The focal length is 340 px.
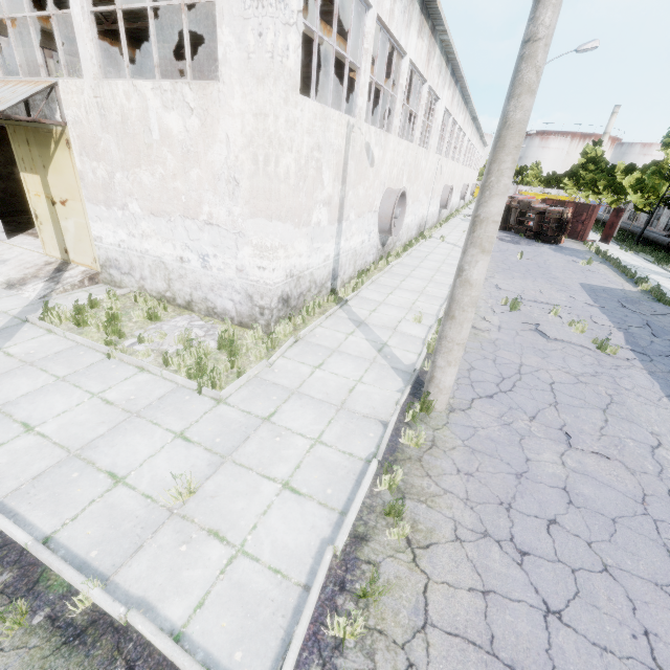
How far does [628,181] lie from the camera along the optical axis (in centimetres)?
3203

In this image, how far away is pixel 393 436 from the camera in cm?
590

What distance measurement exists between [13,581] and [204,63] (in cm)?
3213

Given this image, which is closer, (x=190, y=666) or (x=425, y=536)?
(x=190, y=666)

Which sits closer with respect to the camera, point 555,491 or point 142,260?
point 555,491

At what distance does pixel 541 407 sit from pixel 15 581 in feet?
28.0

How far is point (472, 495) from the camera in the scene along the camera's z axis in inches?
195

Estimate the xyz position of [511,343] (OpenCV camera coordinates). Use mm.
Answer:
(5122, 258, 9727)

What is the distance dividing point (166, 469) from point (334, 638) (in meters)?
3.06

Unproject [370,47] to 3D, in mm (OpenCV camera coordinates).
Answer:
(998, -8176, 9531)

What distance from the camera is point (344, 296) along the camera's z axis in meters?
11.9

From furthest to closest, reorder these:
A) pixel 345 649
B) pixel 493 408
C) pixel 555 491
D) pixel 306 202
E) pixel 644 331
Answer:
pixel 644 331
pixel 306 202
pixel 493 408
pixel 555 491
pixel 345 649

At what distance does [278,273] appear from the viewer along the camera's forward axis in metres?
8.28

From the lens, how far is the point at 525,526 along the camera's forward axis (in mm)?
4586

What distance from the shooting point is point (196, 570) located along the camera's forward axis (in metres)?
3.73

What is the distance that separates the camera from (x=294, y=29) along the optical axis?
254 inches

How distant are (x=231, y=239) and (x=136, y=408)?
14.2 ft

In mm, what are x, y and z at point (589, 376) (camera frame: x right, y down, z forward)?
(6438, 1044, 8461)

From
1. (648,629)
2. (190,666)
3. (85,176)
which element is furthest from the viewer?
(85,176)

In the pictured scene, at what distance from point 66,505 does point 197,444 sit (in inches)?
66.0

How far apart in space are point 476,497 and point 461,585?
1.34m

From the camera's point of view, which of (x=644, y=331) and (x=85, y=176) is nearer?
(x=85, y=176)

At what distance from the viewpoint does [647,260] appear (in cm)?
2452
